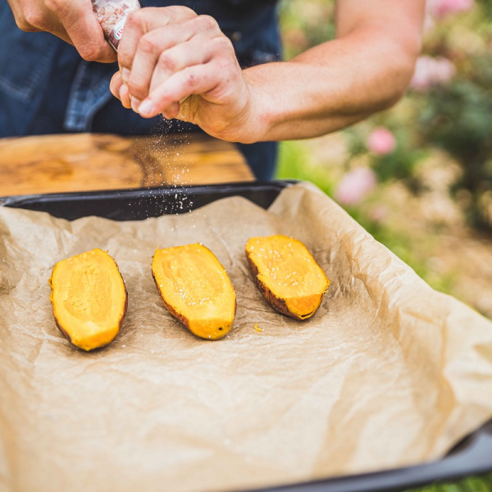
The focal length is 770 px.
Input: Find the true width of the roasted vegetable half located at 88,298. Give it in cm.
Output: That'd be about 6 centimetres.
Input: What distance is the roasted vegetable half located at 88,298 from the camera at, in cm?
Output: The depth is 58 centimetres.
